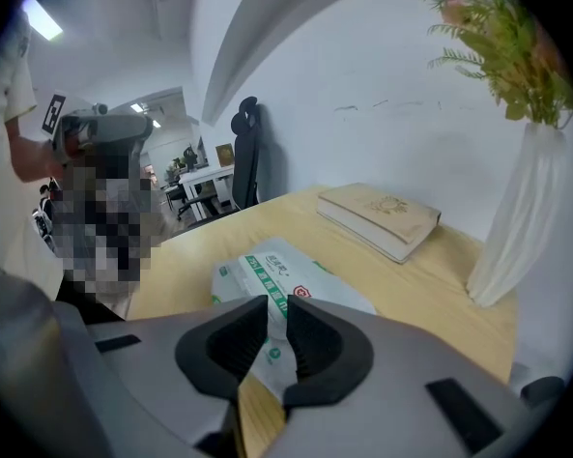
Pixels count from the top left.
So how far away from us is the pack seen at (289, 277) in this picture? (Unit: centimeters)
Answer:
About 13.8 centimetres
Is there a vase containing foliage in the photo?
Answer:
Yes, a vase containing foliage stands on the right side of the photo.
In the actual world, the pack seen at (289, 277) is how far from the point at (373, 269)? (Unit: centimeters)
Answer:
About 13.5 centimetres
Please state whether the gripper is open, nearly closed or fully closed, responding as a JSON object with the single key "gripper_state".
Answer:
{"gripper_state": "nearly closed"}
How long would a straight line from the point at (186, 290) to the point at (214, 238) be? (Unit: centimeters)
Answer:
About 14.4 centimetres
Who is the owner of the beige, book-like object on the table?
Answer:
The owner of that object cannot be determined from the photo.
